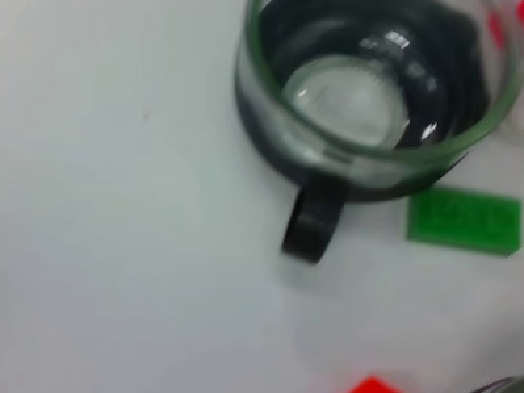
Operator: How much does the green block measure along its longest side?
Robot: Roughly 3.5 centimeters.
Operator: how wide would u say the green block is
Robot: Roughly 1.9 centimeters.
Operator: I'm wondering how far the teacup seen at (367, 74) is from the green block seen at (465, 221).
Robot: Roughly 5.8 centimeters.
